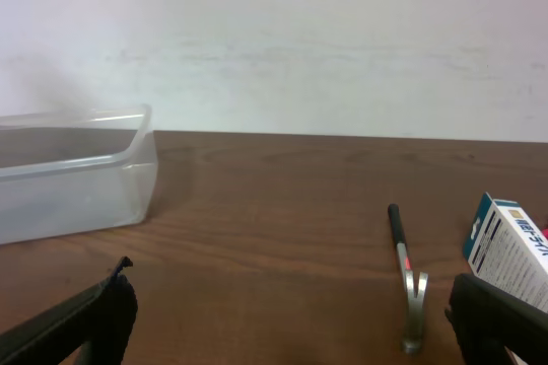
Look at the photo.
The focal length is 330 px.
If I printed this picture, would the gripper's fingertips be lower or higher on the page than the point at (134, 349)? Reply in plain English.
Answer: The gripper's fingertips are higher in the picture.
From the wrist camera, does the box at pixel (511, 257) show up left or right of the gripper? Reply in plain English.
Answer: Aligning the TCP with the box at pixel (511, 257) requires a shift to the right.
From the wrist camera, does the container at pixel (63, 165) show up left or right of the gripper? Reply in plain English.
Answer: Aligning the TCP with the container at pixel (63, 165) requires a shift to the left.
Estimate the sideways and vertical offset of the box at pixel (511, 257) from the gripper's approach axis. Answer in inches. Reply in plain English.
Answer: The in-plane displacement from the gripper axis to the box at pixel (511, 257) amounts to 6.9 inches right and 3.6 inches down.
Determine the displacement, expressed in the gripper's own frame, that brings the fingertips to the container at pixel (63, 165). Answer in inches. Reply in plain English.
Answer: The hand-frame displacement from the fingertips to the container at pixel (63, 165) is 8.9 inches left, 2.0 inches down and 9.0 inches forward.
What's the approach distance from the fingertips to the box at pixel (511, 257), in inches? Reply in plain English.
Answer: The forward offset of the box at pixel (511, 257) from the gripper's fingertips along the gripper's pointing direction is 5.5 inches.
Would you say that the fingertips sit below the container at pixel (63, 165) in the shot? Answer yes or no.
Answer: Yes.
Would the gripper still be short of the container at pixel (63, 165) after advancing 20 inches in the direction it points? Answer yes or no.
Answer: no
